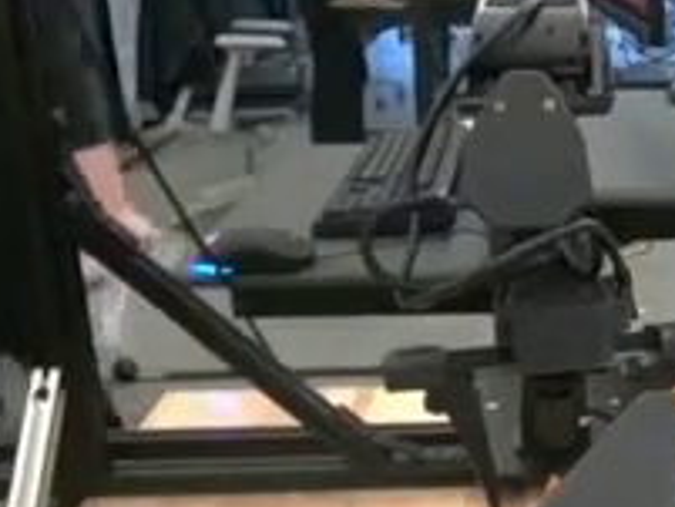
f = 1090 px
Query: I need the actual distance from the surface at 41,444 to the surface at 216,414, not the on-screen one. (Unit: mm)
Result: 169 mm
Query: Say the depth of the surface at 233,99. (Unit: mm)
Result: 3846 mm
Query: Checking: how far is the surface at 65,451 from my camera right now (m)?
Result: 0.872 m
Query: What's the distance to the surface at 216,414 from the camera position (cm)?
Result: 96.9 cm
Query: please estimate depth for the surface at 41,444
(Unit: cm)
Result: 83.6 cm
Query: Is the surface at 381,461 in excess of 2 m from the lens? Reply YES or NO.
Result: NO
